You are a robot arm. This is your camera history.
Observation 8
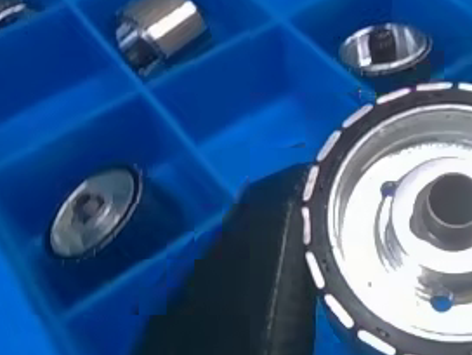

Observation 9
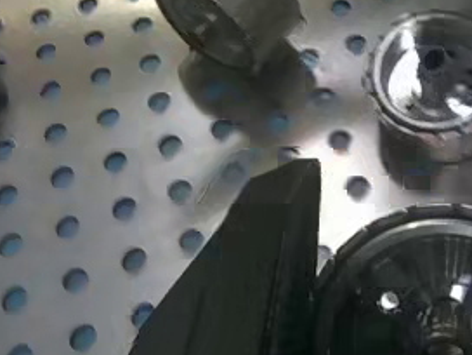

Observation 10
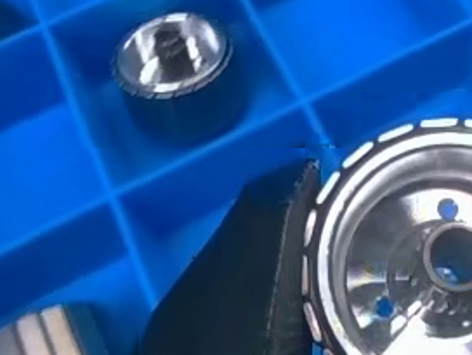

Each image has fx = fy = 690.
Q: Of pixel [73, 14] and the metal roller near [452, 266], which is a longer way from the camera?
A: pixel [73, 14]
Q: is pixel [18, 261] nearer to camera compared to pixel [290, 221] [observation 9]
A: no
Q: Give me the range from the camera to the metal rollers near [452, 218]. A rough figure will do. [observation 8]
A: 0.08 m
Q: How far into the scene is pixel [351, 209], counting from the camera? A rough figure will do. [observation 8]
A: 0.09 m
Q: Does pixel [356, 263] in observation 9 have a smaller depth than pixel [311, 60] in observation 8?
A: yes
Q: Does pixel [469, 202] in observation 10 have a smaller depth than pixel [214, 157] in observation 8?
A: yes
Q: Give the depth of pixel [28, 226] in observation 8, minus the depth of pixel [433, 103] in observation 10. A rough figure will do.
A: 0.04 m
